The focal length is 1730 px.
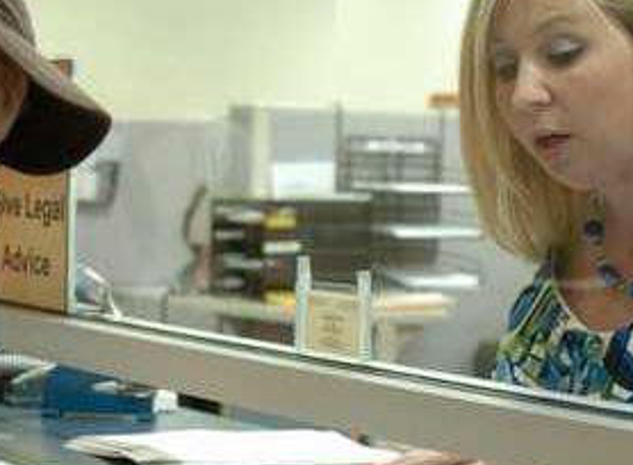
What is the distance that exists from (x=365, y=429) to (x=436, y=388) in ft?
0.30

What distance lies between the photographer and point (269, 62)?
728cm

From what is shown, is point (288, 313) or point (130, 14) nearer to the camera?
point (288, 313)

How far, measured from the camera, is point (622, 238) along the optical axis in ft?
5.63

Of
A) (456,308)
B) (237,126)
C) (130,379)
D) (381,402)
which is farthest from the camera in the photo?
(237,126)

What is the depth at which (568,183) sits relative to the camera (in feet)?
5.60

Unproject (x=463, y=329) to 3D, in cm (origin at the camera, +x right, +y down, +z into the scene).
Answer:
(35, 23, 416)

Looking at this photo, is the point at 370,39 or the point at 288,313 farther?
the point at 370,39

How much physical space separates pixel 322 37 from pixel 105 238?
7.71 feet

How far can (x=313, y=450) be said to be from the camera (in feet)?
6.98

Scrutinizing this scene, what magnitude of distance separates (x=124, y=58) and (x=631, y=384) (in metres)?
5.75

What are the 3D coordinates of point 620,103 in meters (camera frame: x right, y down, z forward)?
(0.28, -0.12, 1.62)

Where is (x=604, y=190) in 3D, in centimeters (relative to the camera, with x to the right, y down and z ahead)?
(28, -4, 169)

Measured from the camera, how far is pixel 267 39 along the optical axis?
23.9 feet

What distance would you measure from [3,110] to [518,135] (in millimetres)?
557

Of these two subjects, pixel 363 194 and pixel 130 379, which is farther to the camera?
pixel 363 194

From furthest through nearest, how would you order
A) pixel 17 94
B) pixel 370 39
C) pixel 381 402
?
pixel 370 39 > pixel 381 402 > pixel 17 94

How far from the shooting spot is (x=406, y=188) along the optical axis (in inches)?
199

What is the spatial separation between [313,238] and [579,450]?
9.37 ft

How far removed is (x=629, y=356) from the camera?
160cm

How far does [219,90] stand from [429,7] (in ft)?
4.00

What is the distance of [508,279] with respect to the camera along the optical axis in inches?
173

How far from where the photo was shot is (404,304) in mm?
4049
